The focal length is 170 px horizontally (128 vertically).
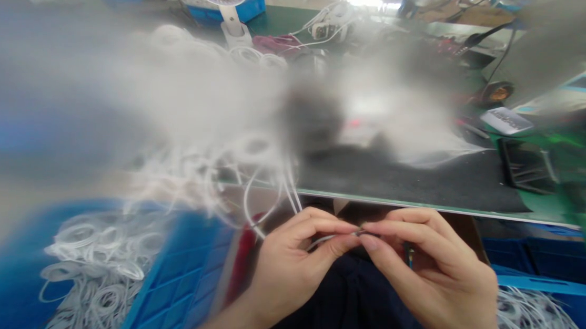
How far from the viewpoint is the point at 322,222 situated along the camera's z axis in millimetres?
171

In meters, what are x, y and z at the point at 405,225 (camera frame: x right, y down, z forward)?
(0.094, 0.067, 0.128)

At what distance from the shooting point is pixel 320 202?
0.49 m

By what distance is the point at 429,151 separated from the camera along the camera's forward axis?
311 millimetres

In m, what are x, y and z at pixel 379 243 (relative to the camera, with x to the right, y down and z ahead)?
(0.074, 0.090, 0.134)

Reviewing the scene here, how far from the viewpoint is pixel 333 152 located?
32.5cm

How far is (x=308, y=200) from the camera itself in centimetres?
48.6

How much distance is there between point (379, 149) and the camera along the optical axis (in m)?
0.32

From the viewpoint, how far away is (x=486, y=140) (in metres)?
0.32

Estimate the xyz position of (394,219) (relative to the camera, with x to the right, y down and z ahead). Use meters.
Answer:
(0.098, 0.070, 0.149)

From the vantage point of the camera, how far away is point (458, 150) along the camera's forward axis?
307mm

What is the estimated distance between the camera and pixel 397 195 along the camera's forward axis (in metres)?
0.28
